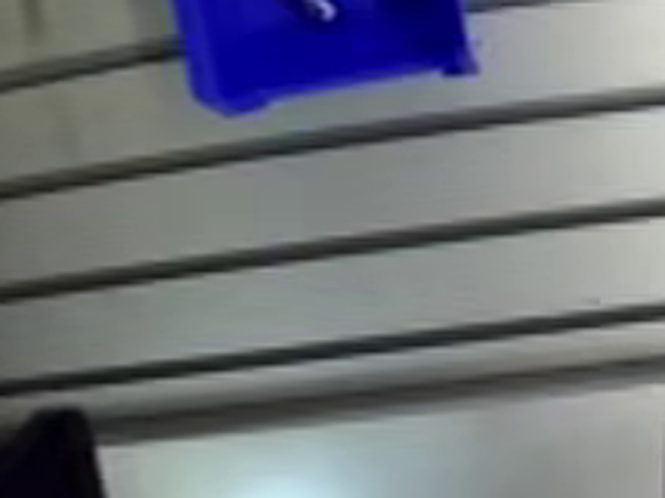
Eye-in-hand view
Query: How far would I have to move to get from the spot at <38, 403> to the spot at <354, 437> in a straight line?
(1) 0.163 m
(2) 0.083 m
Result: 1
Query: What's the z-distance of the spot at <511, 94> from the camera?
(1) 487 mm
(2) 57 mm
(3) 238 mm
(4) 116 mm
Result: 1
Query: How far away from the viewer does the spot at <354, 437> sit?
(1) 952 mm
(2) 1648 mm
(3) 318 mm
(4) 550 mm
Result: 4
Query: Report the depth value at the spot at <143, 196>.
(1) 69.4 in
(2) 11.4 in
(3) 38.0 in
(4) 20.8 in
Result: 4
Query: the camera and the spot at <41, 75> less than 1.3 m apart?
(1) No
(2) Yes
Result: 2
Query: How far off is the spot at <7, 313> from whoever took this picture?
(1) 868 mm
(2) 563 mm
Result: 2
